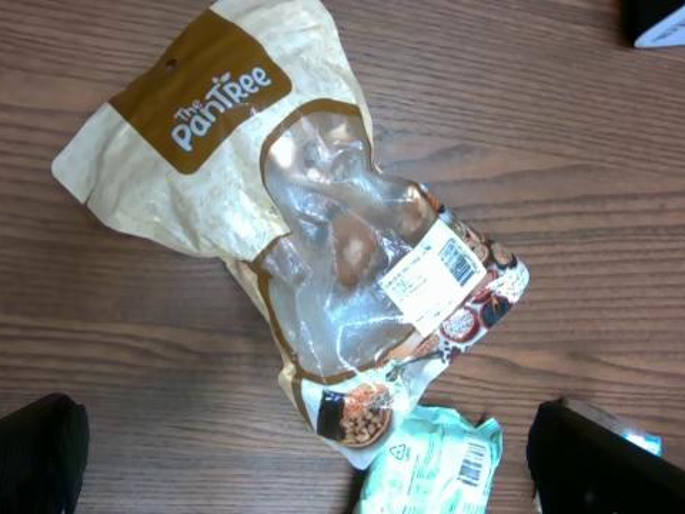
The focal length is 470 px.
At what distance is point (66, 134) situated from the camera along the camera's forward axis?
0.733 feet

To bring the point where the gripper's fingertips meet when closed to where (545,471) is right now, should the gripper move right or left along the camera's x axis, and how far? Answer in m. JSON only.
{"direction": "right", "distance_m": 0.048}

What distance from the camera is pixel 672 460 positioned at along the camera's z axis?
0.334 m

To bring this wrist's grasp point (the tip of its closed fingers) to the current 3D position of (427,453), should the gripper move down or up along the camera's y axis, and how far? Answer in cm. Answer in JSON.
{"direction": "down", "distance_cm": 7.6}

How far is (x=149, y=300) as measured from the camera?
0.240 m

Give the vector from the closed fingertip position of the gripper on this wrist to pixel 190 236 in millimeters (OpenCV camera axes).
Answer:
(-60, -43, 112)

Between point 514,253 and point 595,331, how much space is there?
7.9 cm

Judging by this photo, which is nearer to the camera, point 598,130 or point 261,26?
point 261,26

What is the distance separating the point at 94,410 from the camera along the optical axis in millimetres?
236

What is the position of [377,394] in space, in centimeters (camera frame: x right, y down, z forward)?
(1.7, 7.0, 23.7)

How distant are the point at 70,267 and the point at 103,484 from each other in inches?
4.70

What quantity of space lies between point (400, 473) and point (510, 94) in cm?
22.7

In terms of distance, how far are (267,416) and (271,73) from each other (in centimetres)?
18.2

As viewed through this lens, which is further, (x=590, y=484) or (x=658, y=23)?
(x=658, y=23)

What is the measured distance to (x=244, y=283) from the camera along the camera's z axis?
238 millimetres

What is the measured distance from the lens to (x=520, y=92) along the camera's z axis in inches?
11.23

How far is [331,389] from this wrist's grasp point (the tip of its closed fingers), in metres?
0.137

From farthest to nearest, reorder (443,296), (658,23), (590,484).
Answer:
(658,23)
(443,296)
(590,484)

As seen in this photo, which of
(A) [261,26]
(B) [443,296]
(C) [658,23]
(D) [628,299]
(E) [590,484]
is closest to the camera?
(E) [590,484]

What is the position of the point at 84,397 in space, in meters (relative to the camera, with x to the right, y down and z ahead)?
(-0.137, 0.075, 0.235)

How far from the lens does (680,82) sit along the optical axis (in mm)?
313

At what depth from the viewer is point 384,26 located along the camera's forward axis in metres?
0.262

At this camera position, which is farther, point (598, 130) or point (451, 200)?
point (598, 130)

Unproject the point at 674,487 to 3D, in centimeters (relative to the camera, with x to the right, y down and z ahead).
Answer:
(4.4, 3.1, 6.5)

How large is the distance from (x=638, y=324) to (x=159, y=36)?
341 mm

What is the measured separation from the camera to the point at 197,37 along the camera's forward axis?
0.706ft

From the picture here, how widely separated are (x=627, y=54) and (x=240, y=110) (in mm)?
251
